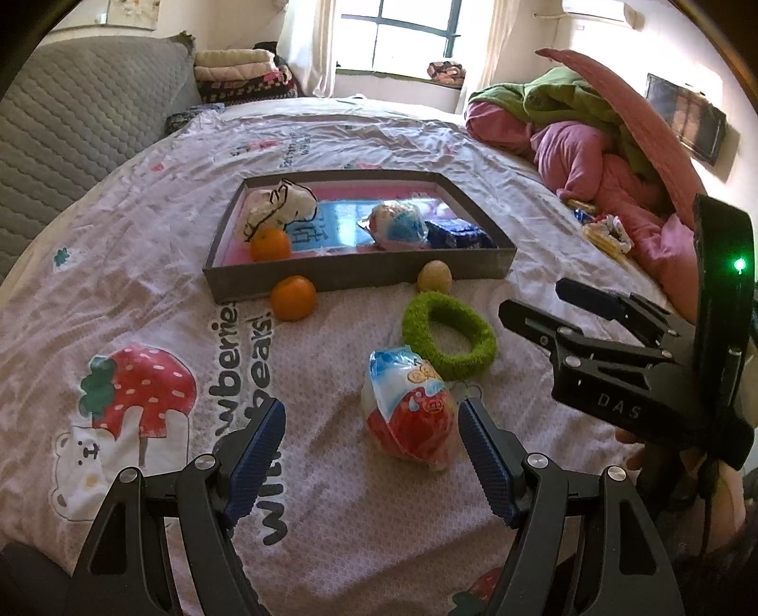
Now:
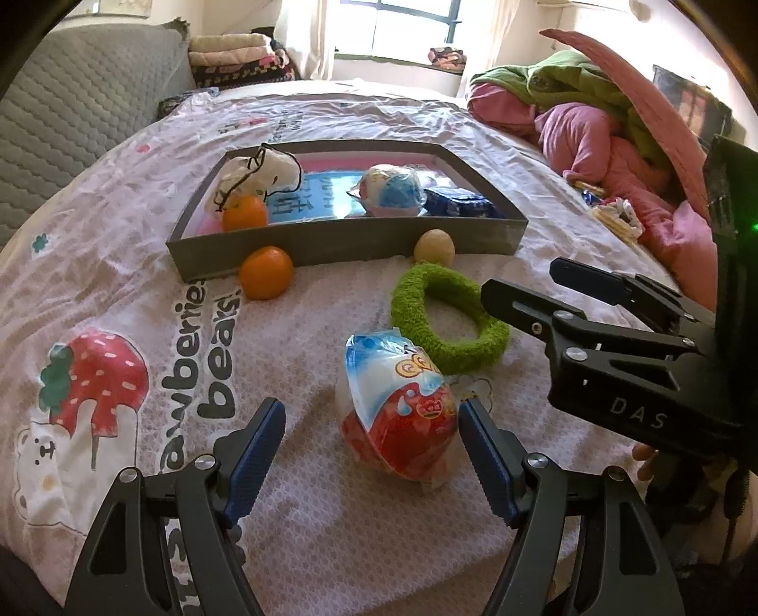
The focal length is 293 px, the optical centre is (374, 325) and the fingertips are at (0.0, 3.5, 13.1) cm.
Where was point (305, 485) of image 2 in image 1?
[334, 471]
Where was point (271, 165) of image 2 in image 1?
[292, 200]
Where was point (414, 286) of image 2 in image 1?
[421, 311]
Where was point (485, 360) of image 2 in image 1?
[477, 369]
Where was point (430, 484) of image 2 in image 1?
[434, 466]
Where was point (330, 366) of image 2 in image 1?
[352, 376]
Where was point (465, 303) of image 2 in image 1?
[461, 324]
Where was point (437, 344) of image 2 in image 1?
[440, 357]
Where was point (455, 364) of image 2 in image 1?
[455, 373]
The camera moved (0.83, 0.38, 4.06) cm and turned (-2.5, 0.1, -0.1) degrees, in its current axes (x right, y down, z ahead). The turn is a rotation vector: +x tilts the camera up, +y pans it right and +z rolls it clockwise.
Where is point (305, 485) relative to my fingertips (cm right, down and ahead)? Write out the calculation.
Match in image 1: (334, 471)
Lens distortion: too large to triangulate
Depth: about 11.7 cm
Right of the camera: about -3.2 cm
Down from the camera: about 7.3 cm
Offset = (right, down, depth) - fingertips = (-3.2, 7.3, 11.7) - (0.0, 3.5, 13.1) = (-3.2, 3.8, -1.4) cm
Between the fingers? no
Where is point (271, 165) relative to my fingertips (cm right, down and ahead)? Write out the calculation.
Match in image 1: (292, 200)
Lens distortion: too large to triangulate
Depth: about 20.7 cm
Right of the camera: about -8.6 cm
Down from the camera: about -13.3 cm
Offset = (right, down, depth) - fingertips = (-8.6, -13.3, 20.7) - (0.0, 3.5, 13.1) = (-8.6, -16.8, 7.6) cm
Between the fingers? no
